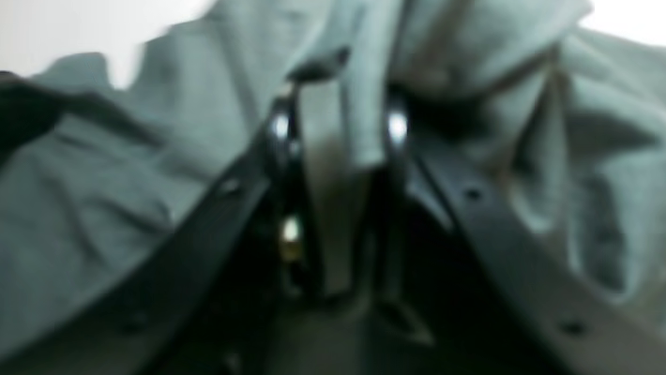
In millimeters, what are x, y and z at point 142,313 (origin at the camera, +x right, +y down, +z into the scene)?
(-22, 14, 61)

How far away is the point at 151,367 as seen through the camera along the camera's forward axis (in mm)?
54

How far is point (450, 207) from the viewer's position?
78mm

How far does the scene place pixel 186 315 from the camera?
61 mm

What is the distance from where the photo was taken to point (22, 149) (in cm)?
30.7

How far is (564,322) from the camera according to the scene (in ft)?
0.19

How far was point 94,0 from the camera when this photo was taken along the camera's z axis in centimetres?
35.9

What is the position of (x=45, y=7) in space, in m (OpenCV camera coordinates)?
(-0.204, -0.129, 0.366)

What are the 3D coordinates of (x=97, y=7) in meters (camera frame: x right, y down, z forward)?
(-0.164, -0.125, 0.356)

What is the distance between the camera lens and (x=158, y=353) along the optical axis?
55mm

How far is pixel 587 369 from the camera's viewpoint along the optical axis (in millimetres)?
51

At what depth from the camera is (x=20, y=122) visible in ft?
0.98
